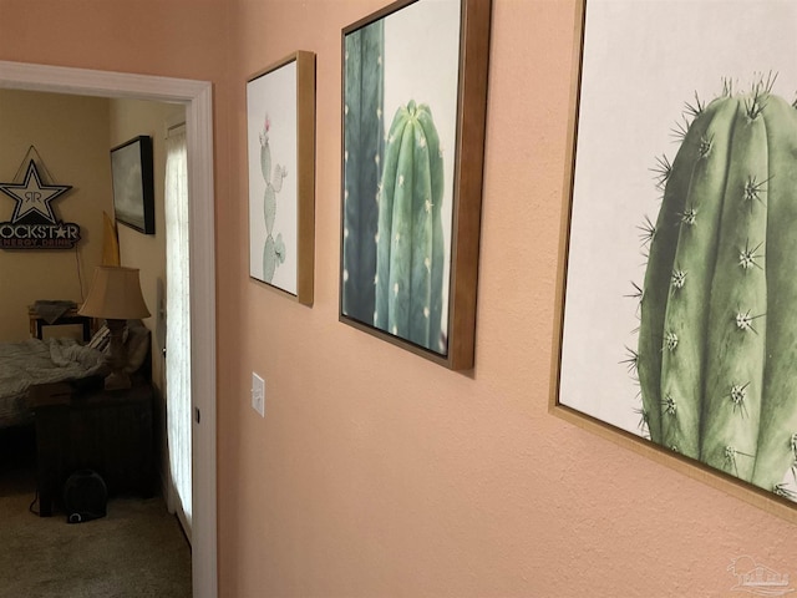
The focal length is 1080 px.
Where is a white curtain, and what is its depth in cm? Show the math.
Position in the image: (179, 324)
Edge pixels: (176, 130), (187, 533)
Span in the image = sqrt((187 - 176)**2 + (533 - 130)**2) = 403 px
True span ~ 181.4 cm
Depth = focal length * true span / span in the image = 1080 * 181.4 / 403 = 486.1 cm
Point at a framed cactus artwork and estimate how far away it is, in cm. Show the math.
Position in the image: (282, 176)
Edge pixels: (284, 59), (284, 293)
Span in the image = 293 - 59 = 234 px
True span ~ 68.2 cm
Depth = focal length * true span / span in the image = 1080 * 68.2 / 234 = 314.8 cm
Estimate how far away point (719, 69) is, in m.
2.068
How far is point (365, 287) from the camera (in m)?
2.762
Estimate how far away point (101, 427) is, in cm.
516.7
